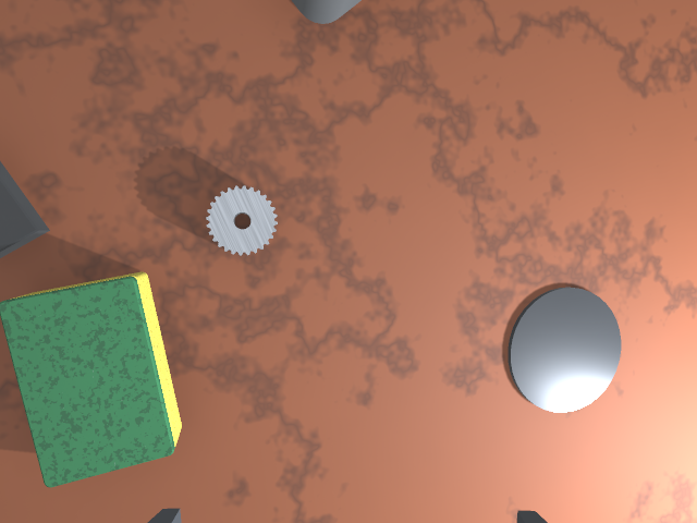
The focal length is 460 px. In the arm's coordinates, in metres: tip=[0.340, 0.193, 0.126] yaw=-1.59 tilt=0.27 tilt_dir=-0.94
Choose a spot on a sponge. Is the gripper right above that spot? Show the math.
Sponge: pixel (93, 376)
Spot straight below the gripper: (279, 325)
Offset right in the picture ≈ -0.108 m
Offset up in the picture ≈ -0.018 m
Picture right, in the arm's axes = (cos(yaw), sin(yaw)) = (cos(-1.59), sin(-1.59)) = (-0.019, -1.000)
Picture up, in the arm's axes = (-sin(yaw), cos(yaw)) = (1.000, -0.019)
Move = offset right · picture right + offset up · picture up = -0.108 · (-0.019, -1.000) + (-0.018) · (1.000, -0.019) = (-0.016, 0.108) m
Target = tip + move = (0.340, 0.193) + (-0.016, 0.108) = (0.324, 0.301) m
Distance to move = √((-0.016)² + 0.108²) = 0.109 m
Lined up (within 0.02 m)? 0.109 ≥ 0.02, so no
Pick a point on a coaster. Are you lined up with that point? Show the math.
Coaster: pixel (564, 349)
Spot straight below the gripper: (279, 325)
Offset right in the picture ≈ 0.227 m
Offset up in the picture ≈ -0.027 m
Picture right, in the arm's axes = (cos(yaw), sin(yaw)) = (cos(-1.59), sin(-1.59)) = (-0.019, -1.000)
Picture up, in the arm's axes = (-sin(yaw), cos(yaw)) = (1.000, -0.019)
Move = offset right · picture right + offset up · picture up = 0.227 · (-0.019, -1.000) + (-0.027) · (1.000, -0.019) = (-0.031, -0.226) m
Target = tip + move = (0.340, 0.193) + (-0.031, -0.226) = (0.309, -0.033) m
Distance to move = √((-0.031)² + (-0.226)²) = 0.228 m
Lined up (within 0.02 m)? 0.228 ≥ 0.02, so no
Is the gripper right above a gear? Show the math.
Gear: pixel (231, 209)
Spot straight below the gripper: (279, 325)
Offset right in the picture ≈ -0.031 m
Offset up in the picture ≈ 0.078 m
Picture right, in the arm's axes = (cos(yaw), sin(yaw)) = (cos(-1.59), sin(-1.59)) = (-0.019, -1.000)
Picture up, in the arm's axes = (-sin(yaw), cos(yaw)) = (1.000, -0.019)
Move = offset right · picture right + offset up · picture up = -0.031 · (-0.019, -1.000) + 0.078 · (1.000, -0.019) = (0.079, 0.030) m
Target = tip + move = (0.340, 0.193) + (0.079, 0.030) = (0.419, 0.223) m
Distance to move = √(0.079² + 0.030²) = 0.085 m
Lined up (within 0.02 m)? 0.085 ≥ 0.02, so no
